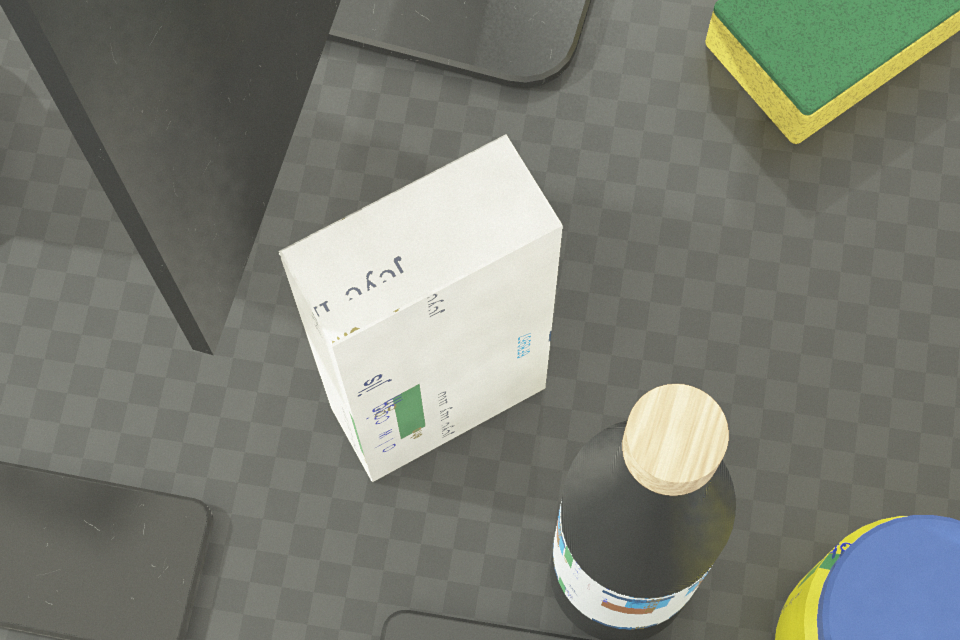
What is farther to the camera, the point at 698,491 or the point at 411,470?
the point at 411,470

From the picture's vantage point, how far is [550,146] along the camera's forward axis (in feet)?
2.545

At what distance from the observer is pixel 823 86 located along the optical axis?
0.744 m

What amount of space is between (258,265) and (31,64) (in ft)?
0.495

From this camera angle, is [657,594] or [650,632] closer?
[657,594]

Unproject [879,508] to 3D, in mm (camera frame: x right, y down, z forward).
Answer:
(172, 81, 720)

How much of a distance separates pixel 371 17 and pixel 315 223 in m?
0.103

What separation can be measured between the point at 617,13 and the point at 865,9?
0.382 feet

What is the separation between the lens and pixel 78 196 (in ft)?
2.524

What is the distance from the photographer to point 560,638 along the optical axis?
69.6cm

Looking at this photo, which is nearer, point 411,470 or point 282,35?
point 282,35

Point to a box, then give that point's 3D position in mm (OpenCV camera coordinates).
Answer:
[431, 305], at (-16, -5, 558)

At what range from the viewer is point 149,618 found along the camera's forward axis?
0.699 metres

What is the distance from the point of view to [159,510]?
71.4 centimetres

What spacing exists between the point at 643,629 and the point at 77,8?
376mm

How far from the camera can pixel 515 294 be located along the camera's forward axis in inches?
23.44

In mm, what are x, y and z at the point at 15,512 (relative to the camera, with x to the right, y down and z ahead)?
(-198, 82, 714)

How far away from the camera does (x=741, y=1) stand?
2.486 ft
